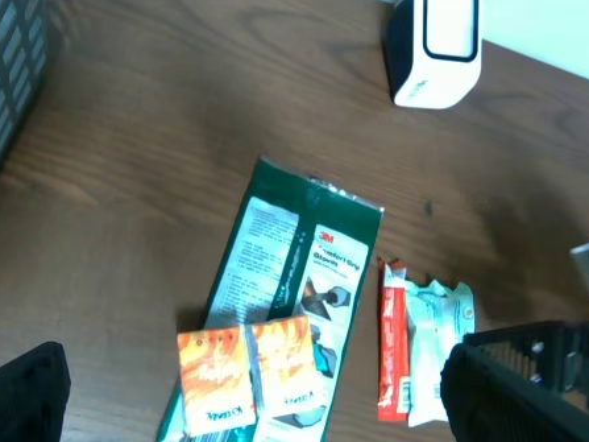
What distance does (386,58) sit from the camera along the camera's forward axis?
1.736 feet

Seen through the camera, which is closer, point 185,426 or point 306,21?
point 185,426

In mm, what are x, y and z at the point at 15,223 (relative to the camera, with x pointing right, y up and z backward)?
(-236, -2, -339)

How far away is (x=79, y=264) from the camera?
0.349 meters

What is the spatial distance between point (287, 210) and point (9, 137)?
255mm

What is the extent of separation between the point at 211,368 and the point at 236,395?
28mm

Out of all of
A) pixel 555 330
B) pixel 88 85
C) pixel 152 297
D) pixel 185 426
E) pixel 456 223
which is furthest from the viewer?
pixel 456 223

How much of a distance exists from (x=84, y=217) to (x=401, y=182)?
330 mm

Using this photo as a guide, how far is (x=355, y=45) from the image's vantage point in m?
0.520

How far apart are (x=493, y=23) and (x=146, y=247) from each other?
52.2cm

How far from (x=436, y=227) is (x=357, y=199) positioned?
100 millimetres

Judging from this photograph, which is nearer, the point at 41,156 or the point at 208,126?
the point at 41,156

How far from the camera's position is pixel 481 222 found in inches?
20.14

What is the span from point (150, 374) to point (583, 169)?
1.928 feet

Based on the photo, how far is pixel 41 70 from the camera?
354mm

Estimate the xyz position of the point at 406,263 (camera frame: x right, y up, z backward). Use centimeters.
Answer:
(11.6, -4.4, -46.2)

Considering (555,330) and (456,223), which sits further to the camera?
(456,223)

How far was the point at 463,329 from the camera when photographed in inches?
17.13

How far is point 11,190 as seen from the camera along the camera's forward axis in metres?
0.344

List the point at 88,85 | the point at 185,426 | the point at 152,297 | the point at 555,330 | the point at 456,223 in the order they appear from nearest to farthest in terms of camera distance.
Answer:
the point at 555,330
the point at 185,426
the point at 152,297
the point at 88,85
the point at 456,223

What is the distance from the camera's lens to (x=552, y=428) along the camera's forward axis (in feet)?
0.218

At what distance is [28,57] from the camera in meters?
0.308

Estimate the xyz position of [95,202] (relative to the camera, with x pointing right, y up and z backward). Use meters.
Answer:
(-0.178, 0.016, -0.366)
